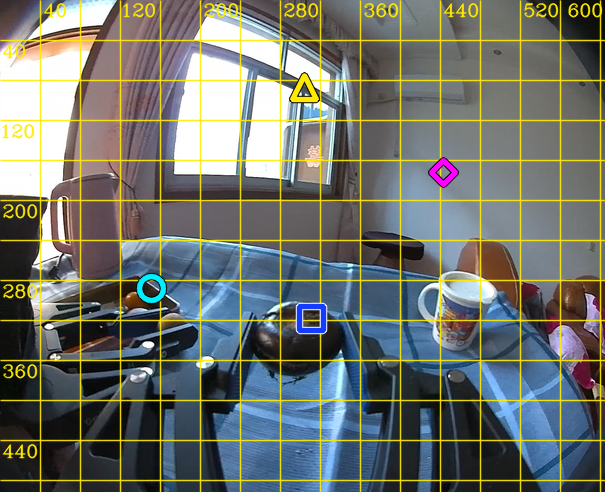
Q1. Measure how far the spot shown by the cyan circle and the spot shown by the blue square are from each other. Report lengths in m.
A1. Looks like 0.30m.

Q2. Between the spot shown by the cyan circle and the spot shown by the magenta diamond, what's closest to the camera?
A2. The spot shown by the cyan circle is closest.

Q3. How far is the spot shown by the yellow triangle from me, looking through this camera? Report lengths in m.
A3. I'd estimate 1.64m.

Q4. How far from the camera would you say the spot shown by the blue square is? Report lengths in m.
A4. Approximately 0.10m.

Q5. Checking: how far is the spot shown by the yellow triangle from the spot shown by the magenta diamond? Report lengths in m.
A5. Close to 1.58m.

